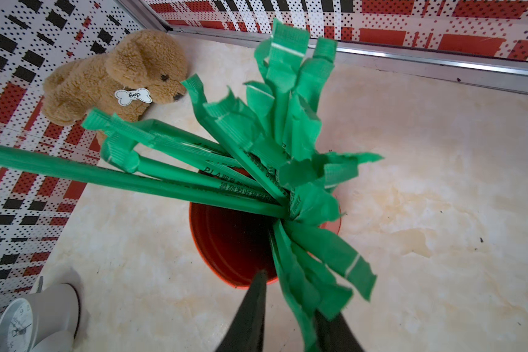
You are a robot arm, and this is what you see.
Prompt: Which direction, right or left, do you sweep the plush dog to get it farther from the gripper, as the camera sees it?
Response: left

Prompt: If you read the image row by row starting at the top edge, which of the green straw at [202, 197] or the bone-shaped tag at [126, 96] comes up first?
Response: the bone-shaped tag

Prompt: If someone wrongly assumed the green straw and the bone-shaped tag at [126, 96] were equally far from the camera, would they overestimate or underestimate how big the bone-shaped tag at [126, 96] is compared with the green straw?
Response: underestimate

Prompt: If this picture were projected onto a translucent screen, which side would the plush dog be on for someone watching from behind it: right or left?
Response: right

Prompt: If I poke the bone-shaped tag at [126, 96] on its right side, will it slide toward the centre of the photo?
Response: no

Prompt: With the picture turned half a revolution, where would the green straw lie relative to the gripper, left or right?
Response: right

